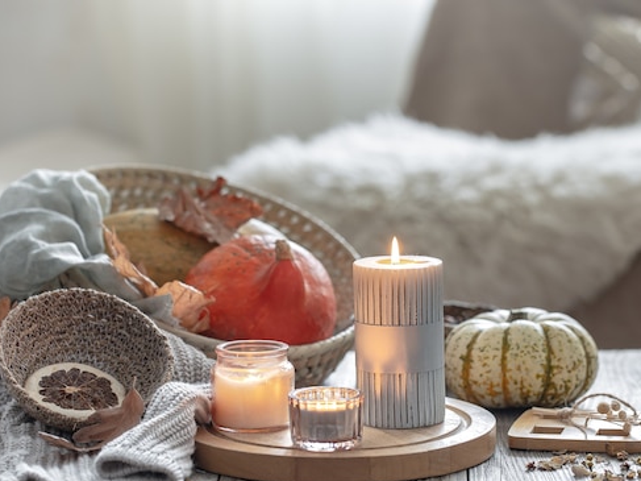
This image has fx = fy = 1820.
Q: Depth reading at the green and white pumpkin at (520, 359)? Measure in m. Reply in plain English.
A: From where the picture was taken, the green and white pumpkin at (520, 359) is about 1.63 meters away.
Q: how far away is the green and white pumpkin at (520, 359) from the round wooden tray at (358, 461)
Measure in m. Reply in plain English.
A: The 3D distance between the round wooden tray at (358, 461) and the green and white pumpkin at (520, 359) comes to 0.26 meters.
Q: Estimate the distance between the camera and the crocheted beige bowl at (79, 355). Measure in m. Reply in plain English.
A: The z-distance from the camera to the crocheted beige bowl at (79, 355) is 1.57 meters.
